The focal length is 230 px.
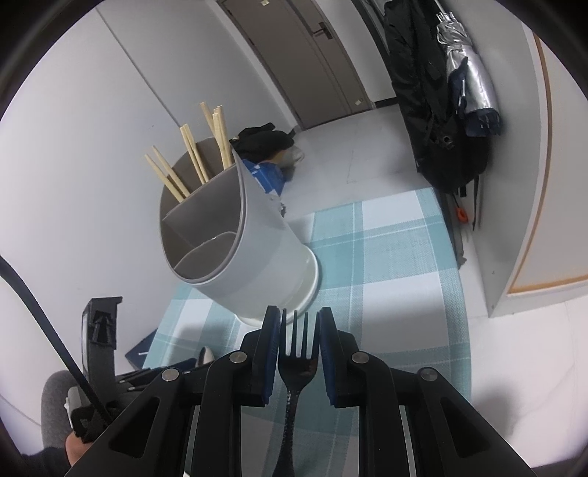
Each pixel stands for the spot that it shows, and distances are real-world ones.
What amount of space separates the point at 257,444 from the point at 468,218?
0.849m

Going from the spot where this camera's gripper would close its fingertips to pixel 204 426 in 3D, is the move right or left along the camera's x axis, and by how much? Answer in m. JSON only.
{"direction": "left", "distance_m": 0.027}

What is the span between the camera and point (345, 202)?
105.8 centimetres

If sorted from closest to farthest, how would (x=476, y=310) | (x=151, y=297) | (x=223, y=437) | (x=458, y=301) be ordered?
(x=223, y=437) < (x=458, y=301) < (x=476, y=310) < (x=151, y=297)

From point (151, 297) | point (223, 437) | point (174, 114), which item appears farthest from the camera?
point (174, 114)

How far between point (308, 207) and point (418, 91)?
0.912 m

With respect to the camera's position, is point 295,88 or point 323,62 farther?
point 295,88

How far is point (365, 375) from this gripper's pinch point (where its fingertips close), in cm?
6.6

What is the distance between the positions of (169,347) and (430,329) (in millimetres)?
351

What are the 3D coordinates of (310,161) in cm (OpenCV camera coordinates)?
(7.4, -69.2, 159.6)

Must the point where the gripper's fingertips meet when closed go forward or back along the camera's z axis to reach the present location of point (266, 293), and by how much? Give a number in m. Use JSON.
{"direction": "forward", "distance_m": 0.066}

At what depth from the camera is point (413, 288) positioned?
18.6cm

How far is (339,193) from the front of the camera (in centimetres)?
114.0

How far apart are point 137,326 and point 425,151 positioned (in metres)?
1.219

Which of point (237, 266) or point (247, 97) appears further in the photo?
point (247, 97)

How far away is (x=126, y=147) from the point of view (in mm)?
790

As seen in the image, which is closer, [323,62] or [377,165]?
[377,165]

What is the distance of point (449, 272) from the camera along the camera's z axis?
0.174 meters

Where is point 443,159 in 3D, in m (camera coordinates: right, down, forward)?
(0.269, -0.180, 0.340)

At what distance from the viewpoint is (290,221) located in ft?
1.148

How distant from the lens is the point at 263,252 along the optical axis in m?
0.176

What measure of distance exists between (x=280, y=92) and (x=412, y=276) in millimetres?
2581

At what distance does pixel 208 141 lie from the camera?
0.183 m

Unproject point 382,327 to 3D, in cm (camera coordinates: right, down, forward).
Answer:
(7.0, 6.2, 17.9)

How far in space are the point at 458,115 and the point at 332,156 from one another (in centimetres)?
132.7

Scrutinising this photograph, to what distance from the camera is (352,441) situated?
4.94 inches

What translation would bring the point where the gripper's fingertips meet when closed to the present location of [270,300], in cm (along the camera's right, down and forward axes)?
(-2.9, 0.5, 7.3)
